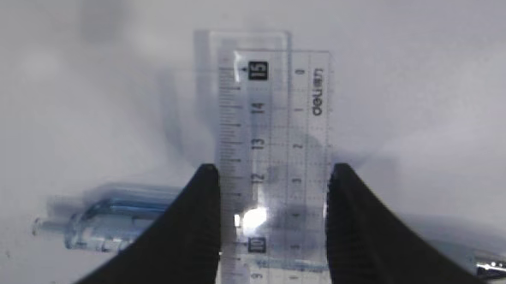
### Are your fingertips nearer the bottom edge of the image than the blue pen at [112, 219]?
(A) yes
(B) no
(B)

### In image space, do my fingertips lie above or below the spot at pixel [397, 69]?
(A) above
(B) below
(B)

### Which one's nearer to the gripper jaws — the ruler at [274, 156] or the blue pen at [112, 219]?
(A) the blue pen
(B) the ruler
(B)

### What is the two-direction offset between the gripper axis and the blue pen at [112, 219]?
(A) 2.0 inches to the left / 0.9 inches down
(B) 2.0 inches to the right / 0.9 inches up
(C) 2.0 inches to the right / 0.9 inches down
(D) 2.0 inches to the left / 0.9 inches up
(A)

